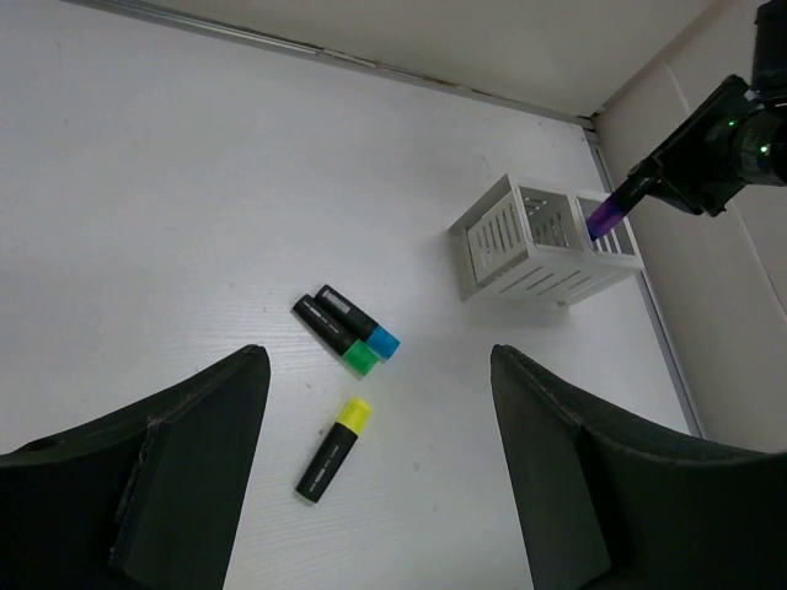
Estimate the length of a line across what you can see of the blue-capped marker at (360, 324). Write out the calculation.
Physical span ≈ 10.3 cm
Opposite edges: (320, 291), (394, 352)
Apparent span = √((394 − 320)² + (352 − 291)²) = 96 px
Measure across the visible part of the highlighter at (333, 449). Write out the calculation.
Physical span ≈ 10.4 cm
Opposite edges: (305, 496), (363, 401)
Apparent span = √((363 − 305)² + (496 − 401)²) = 111 px
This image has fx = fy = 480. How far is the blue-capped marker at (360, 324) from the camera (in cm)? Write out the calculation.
Depth = focal length × physical span / apparent span = 480 × 10.3 / 96 = 51.5 cm
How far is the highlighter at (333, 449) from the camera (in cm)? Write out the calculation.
Depth = focal length × physical span / apparent span = 480 × 10.4 / 111 = 45.0 cm
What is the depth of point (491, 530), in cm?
51.2
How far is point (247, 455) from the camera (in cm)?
12.9
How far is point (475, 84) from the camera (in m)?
0.80
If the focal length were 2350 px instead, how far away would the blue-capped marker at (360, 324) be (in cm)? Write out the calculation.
Depth = focal length × physical span / apparent span = 2350 × 10.3 / 96 = 252.1 cm
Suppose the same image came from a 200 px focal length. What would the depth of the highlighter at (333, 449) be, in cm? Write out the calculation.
Depth = focal length × physical span / apparent span = 200 × 10.4 / 111 = 18.7 cm
